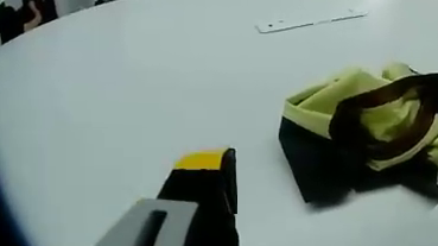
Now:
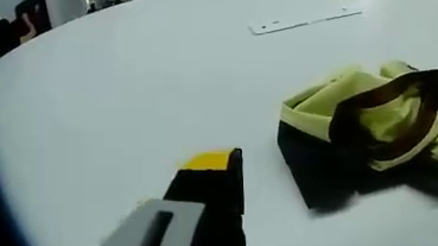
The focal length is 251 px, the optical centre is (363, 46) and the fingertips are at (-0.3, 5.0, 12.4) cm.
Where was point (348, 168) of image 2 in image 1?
[347, 167]
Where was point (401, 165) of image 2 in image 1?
[398, 166]
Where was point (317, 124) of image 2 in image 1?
[318, 121]
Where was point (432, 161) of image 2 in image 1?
[429, 162]
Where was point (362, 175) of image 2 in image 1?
[361, 174]
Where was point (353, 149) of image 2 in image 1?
[352, 149]
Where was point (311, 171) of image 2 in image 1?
[310, 169]
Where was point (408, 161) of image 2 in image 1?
[405, 161]
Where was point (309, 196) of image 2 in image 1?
[307, 193]
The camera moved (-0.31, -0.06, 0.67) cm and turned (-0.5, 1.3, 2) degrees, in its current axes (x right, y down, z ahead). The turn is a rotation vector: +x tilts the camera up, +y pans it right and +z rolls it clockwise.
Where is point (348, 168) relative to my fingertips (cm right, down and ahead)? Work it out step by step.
Match in image 1: (347, 167)
Lens distortion: too large to triangulate
Depth by eye: about 22.3 cm
Right of the camera: about -1.4 cm
Down from the camera: about 11.9 cm
Offset = (right, down, depth) - fingertips = (-1.4, 11.9, 22.3) - (-0.3, 5.0, 12.4) = (-1.1, 6.9, 9.9) cm
Would the fingertips close on that exact spot? no
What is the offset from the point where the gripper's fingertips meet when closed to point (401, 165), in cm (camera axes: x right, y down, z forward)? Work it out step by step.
Match in image 1: (398, 166)
Lens distortion: too large to triangulate
Depth by eye: about 23.8 cm
Right of the camera: about 4.0 cm
Down from the camera: about 12.4 cm
Offset = (right, down, depth) - fingertips = (4.0, 12.4, 23.8) - (-0.3, 5.0, 12.4) = (4.3, 7.4, 11.4) cm
Would the fingertips close on that exact spot? no
